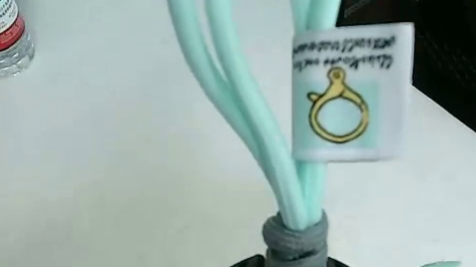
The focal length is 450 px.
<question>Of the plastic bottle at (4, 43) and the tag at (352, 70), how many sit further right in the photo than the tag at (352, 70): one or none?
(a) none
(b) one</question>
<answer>(a) none</answer>
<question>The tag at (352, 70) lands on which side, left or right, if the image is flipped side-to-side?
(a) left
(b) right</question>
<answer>(a) left</answer>
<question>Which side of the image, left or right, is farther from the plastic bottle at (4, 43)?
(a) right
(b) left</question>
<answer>(a) right</answer>
